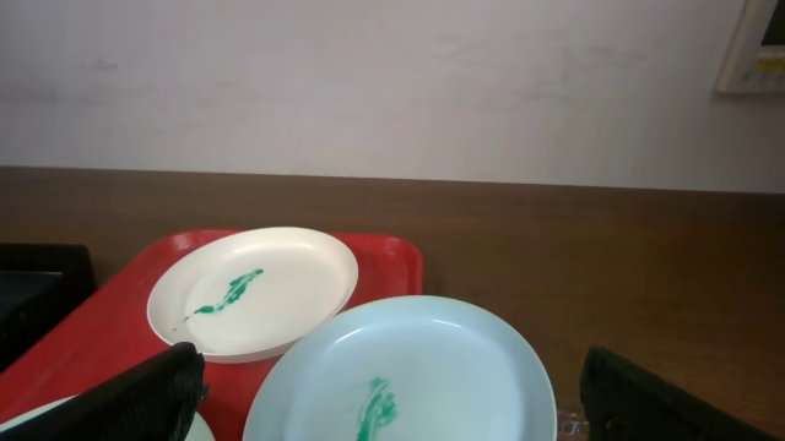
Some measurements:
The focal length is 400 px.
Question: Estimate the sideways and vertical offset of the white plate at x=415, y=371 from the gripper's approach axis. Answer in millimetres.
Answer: 18 right; 145 down

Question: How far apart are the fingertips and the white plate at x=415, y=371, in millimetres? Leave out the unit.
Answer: 203

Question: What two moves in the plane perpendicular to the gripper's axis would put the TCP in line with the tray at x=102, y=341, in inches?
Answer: 9.5 left; 6.3 down

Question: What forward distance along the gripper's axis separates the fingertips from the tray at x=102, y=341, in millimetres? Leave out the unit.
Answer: 185

